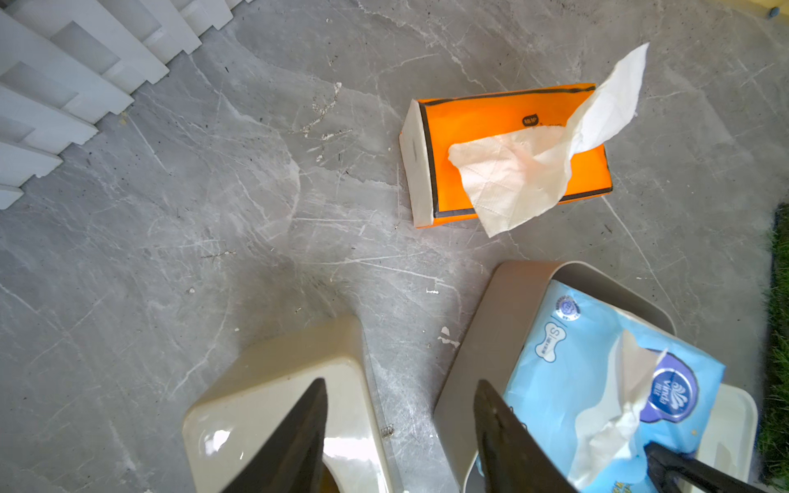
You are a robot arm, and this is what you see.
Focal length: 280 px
<question>Which direction of camera yaw, left or right, would bring the blue tissue pack located at column 557, row 381 closer to the middle of the image?</question>
<answer>right</answer>
<question>The blue tissue pack located at column 557, row 381 would fall on which page of a book spread, left or right, if the image is printed mirrored?</question>
<answer>left</answer>
